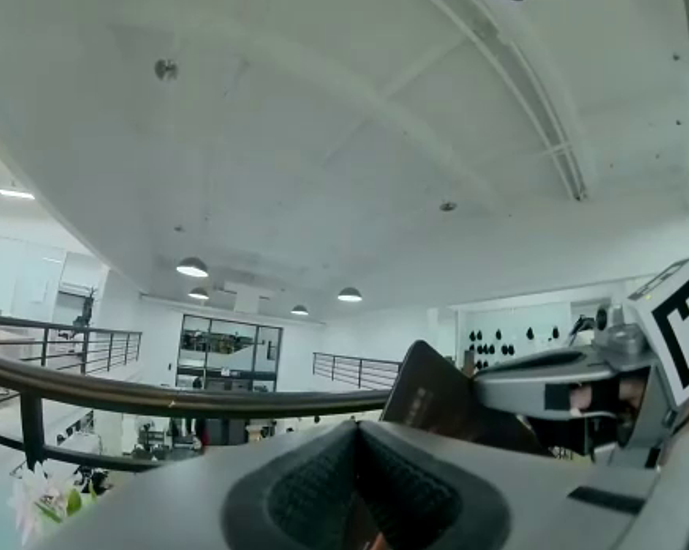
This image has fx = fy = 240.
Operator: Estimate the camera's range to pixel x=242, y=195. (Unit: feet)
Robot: 12 ft
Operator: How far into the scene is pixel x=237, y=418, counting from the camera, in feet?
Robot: 2 ft
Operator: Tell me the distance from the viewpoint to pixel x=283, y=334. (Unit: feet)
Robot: 24 ft
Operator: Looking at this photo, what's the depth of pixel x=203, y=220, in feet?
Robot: 14 ft
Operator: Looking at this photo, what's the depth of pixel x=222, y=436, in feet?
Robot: 18 ft
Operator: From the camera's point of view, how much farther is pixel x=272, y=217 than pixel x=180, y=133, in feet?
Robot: 6 ft
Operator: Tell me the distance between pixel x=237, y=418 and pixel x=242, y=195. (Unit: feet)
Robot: 12 ft
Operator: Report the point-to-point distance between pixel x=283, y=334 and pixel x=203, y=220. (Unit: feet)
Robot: 14 ft
